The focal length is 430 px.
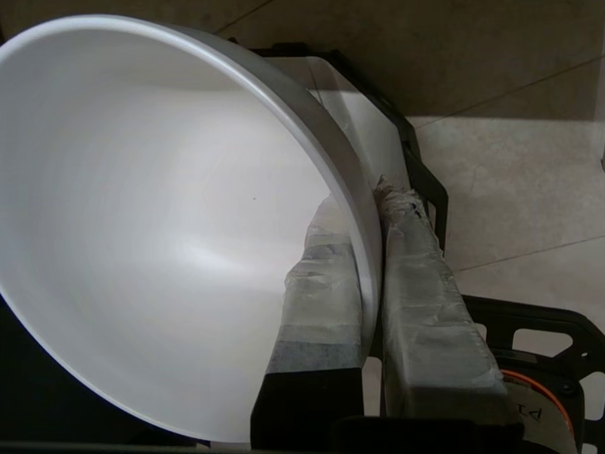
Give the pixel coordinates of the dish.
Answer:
(134,215)

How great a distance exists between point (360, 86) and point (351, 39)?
21.7cm

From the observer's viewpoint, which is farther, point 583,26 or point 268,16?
point 268,16

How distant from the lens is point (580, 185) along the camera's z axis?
0.773 meters

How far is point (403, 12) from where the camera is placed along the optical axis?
742mm

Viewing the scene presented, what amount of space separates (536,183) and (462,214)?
0.153 m

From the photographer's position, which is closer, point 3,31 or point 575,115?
point 575,115

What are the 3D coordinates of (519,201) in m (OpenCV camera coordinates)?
(0.432, -0.050, 0.824)

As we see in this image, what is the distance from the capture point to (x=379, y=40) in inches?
30.62

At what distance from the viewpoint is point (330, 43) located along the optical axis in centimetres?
80.8

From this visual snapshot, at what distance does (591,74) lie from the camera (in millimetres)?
686

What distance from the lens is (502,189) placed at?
825 mm

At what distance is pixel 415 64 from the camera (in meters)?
0.776

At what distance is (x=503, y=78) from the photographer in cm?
73.7

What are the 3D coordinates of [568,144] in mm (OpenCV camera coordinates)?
(486, -152, 748)

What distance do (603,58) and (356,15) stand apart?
0.424 meters

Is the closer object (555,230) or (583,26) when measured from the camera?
(583,26)

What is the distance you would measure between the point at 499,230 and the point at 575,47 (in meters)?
0.362
